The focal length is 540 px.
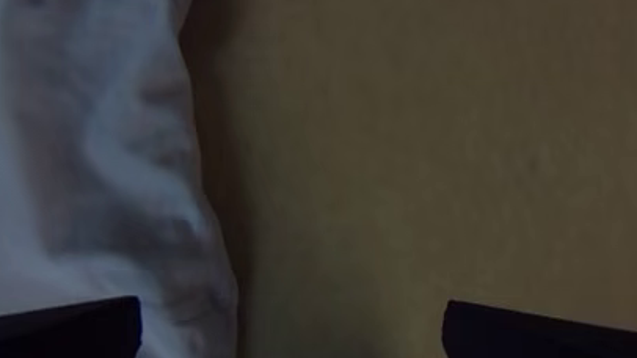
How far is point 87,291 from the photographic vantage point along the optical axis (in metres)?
0.234

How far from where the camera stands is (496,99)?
0.876ft

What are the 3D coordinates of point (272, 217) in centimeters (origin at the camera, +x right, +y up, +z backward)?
(-2.2, -1.8, -25.8)

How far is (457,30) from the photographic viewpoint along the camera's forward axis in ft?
0.865

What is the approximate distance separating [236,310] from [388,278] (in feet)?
0.252

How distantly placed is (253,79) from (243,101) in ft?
0.038

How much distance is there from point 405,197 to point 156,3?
152mm

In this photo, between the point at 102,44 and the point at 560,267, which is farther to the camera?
the point at 560,267

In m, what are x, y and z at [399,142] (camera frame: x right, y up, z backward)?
(0.040, 0.018, -0.263)

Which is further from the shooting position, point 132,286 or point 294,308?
point 294,308

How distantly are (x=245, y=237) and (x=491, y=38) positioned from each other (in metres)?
0.162

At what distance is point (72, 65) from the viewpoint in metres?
0.244

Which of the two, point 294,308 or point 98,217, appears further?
point 294,308

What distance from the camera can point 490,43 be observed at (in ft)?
0.872

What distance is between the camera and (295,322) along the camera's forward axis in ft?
0.859

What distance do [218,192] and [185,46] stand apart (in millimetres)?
73

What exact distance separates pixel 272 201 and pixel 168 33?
0.306ft

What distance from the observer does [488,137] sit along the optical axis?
0.267 m

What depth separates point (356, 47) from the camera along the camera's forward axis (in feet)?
0.850

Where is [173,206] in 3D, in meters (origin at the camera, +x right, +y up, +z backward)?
(-0.065, -0.012, -0.237)

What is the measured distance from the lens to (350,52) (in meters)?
0.259
